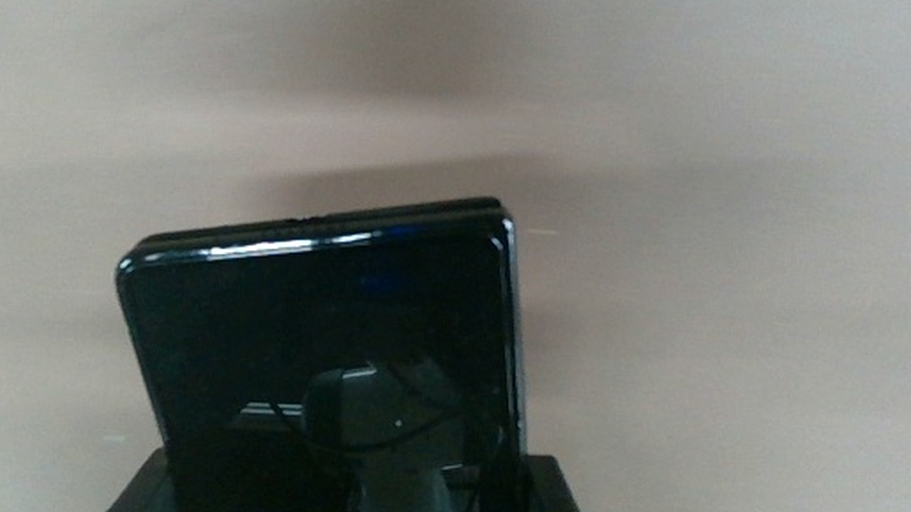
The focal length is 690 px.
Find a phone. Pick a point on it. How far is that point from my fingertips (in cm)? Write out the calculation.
Where the fingertips would meet: pixel (362, 479), depth ~ 16.4 cm
Phone: pixel (248, 316), depth ~ 12.5 cm
Forward = object depth - fingertip depth = 12.5 - 16.4 = -3.9 cm
Right of the fingertips ~ -1.8 cm
Down from the fingertips ~ -4.4 cm
Distance = sqrt(forward**2 + right**2 + down**2) = sqrt((-3.9)**2 + (-1.8)**2 + (-4.4)**2) = 6.1 cm
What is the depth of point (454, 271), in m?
0.12
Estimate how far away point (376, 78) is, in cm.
17.5
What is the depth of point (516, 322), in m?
0.13
